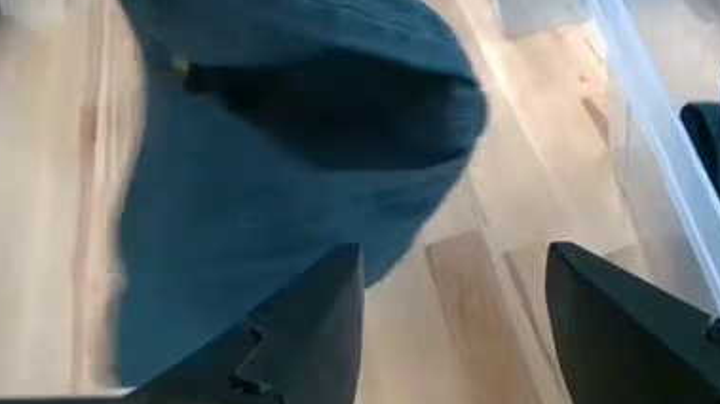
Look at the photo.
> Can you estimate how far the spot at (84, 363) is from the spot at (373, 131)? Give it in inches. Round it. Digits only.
12
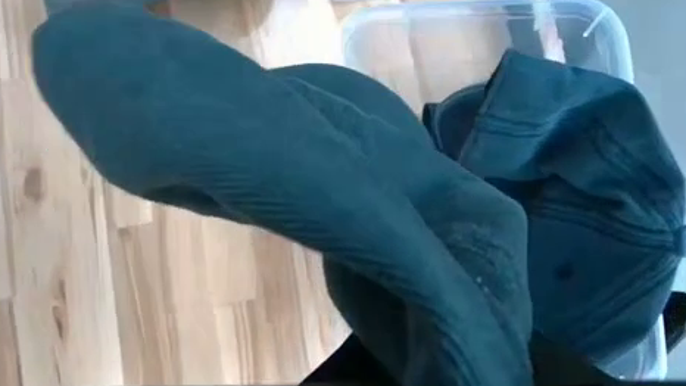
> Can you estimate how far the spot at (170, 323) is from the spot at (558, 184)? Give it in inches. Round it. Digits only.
14
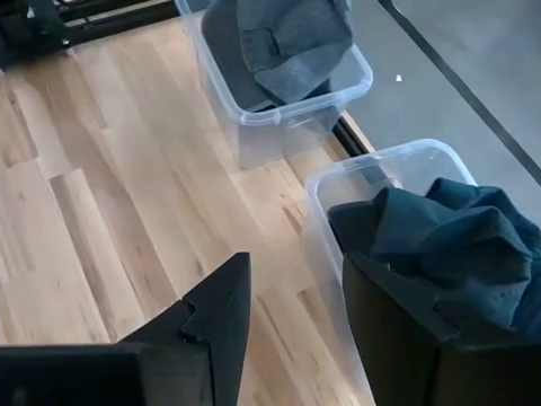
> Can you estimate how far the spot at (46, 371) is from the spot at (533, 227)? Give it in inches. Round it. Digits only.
16
